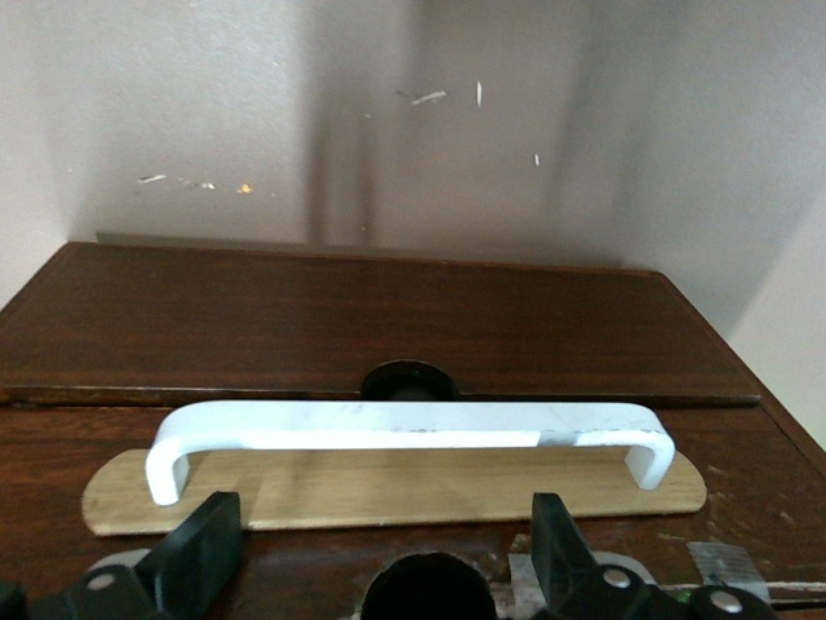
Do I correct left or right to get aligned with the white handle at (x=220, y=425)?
Left, no doubt.
